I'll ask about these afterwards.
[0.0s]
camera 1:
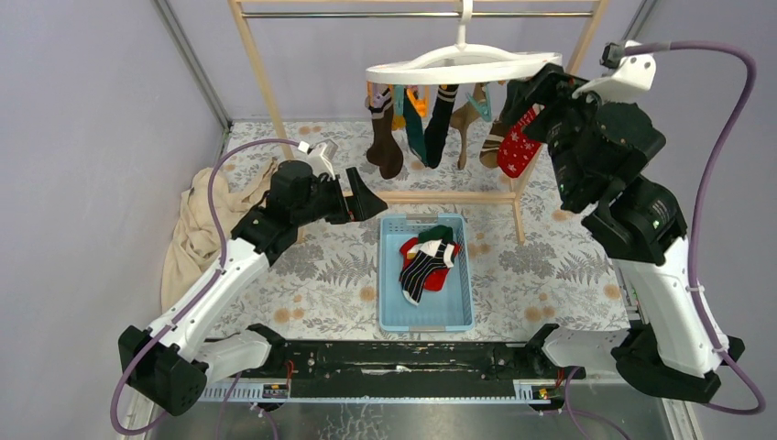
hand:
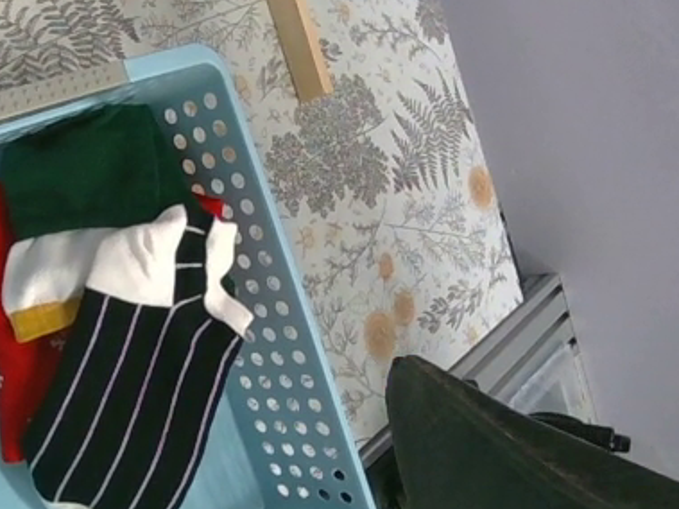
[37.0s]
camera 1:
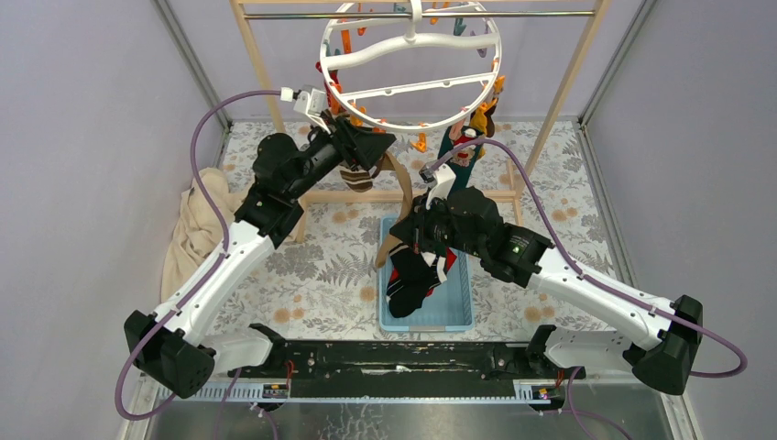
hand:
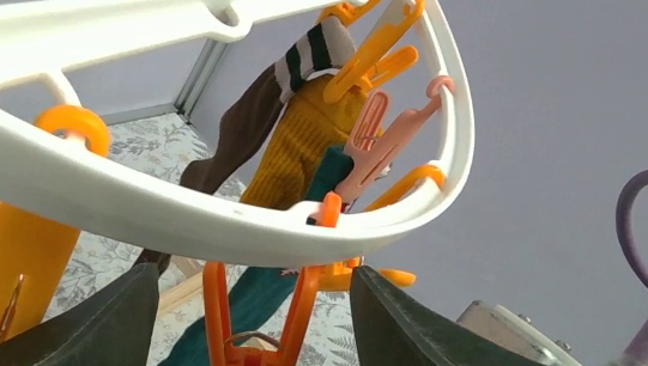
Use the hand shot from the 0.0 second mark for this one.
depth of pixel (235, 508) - 18.6 inches
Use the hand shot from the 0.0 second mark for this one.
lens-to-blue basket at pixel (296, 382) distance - 17.4 inches
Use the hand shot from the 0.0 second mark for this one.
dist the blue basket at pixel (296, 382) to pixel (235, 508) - 3.9 inches
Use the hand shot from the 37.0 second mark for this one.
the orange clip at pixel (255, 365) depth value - 5.0 inches
